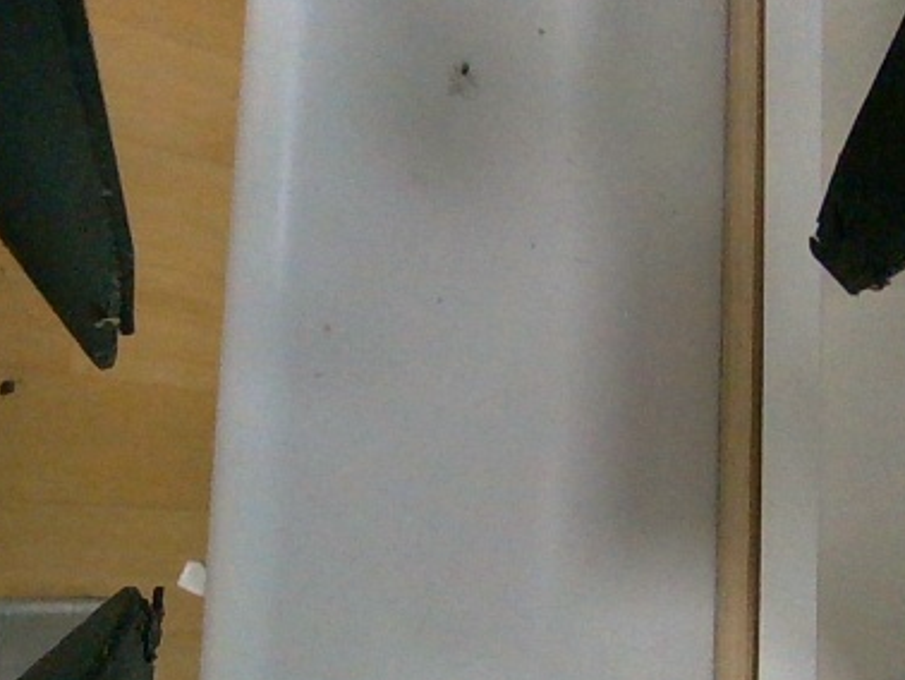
Does the light wood strip located at 738,393 appear on the left or right relative to the tool tip? Tell me briefly.
Answer: Easy: right.
How far does the TCP still need to travel forward to reach the level of the light wood strip located at 738,393? Tell me briefly.
Answer: That'd be 7.2 inches.
